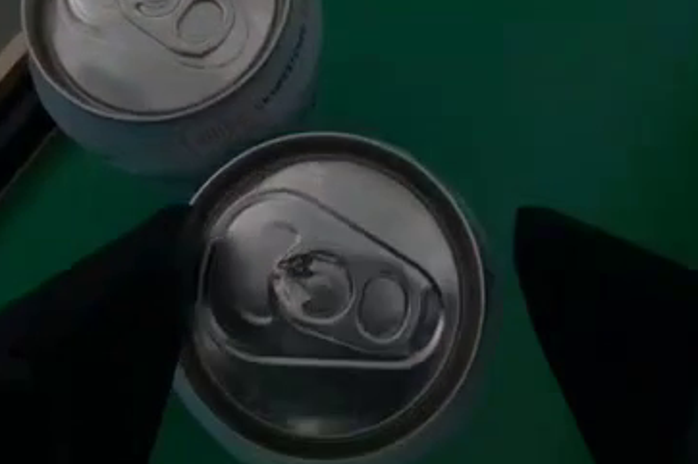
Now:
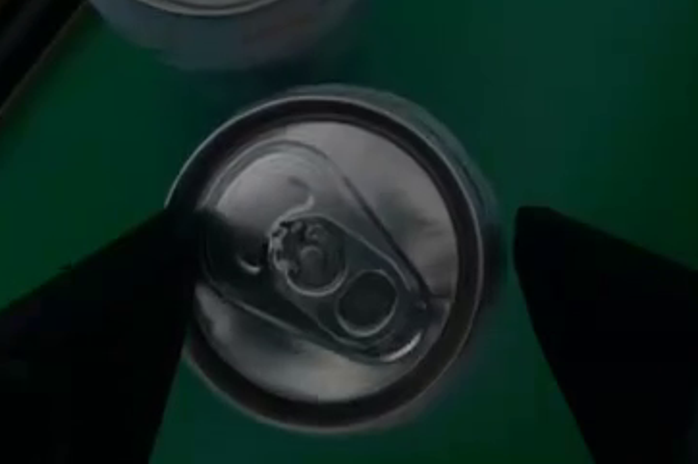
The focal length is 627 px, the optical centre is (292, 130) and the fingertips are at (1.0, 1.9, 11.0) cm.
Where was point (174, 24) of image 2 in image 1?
[123, 130]
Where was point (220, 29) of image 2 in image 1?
[166, 133]
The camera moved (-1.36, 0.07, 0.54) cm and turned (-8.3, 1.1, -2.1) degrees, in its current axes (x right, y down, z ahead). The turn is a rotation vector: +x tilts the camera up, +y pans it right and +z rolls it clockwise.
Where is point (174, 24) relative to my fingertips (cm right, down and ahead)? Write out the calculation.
In image 1: (123, 130)
Lens distortion: small
With the camera's turn undone = (123, 130) rotated by (8.3, -1.1, 2.1) degrees = (110, 32)
Disparity in x = 110 - 174 = -64 px
Pixels from centre = 110 - 292 = -182 px
Depth = (focal length * move right - pixels from centre * move ahead) / disparity = (627 * (-1.36) - (-182) * 0.54) / (-64) = (-852.72 - (-98.28)) / (-64) = -754.44 / (-64) = 11.8 cm
Right of the camera = (x - centre x) * depth / focal length = (174 - 292) * 11.8 / 627 = -2.2 cm
Down from the camera = (y - centre y) * depth / focal length = (24 - 130) * 11.8 / 627 = -2.0 cm
Offset = (right, down, depth) - fingertips = (-2.2, -2.0, 11.8) - (1.0, 1.9, 11.0) = (-3.2, -3.9, 0.8) cm
Is that point where the fingertips would close? no
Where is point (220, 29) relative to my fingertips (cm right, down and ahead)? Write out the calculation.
In image 1: (166, 133)
Lens distortion: small
With the camera's turn undone = (166, 133) rotated by (8.3, -1.1, 2.1) degrees = (154, 36)
Disparity in x = 154 - 220 = -66 px
Pixels from centre = 154 - 292 = -138 px
Depth = (focal length * move right - pixels from centre * move ahead) / disparity = (627 * (-1.36) - (-138) * 0.54) / (-66) = (-852.72 - (-74.52)) / (-66) = -778.2 / (-66) = 11.8 cm
Right of the camera = (x - centre x) * depth / focal length = (220 - 292) * 11.8 / 627 = -1.4 cm
Down from the camera = (y - centre y) * depth / focal length = (29 - 130) * 11.8 / 627 = -1.9 cm
Offset = (right, down, depth) - fingertips = (-1.4, -1.9, 11.8) - (1.0, 1.9, 11.0) = (-2.4, -3.8, 0.8) cm
Is that point where the fingertips would close? no
